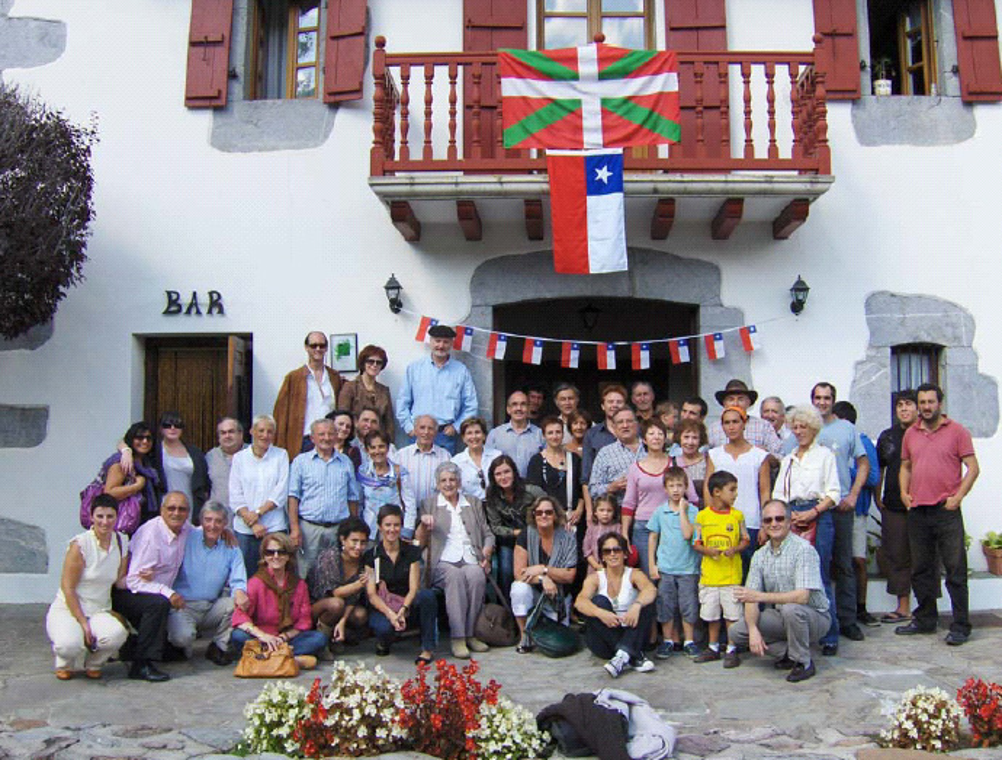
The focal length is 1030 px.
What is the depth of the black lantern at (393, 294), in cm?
782.4
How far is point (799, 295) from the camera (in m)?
7.80
